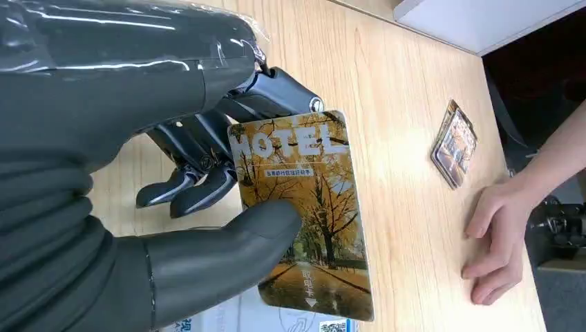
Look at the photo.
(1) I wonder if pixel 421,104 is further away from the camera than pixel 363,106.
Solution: Yes.
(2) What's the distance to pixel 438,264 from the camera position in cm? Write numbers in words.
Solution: Twenty-seven centimetres.
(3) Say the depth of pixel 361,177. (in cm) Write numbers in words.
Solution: Twenty-four centimetres.
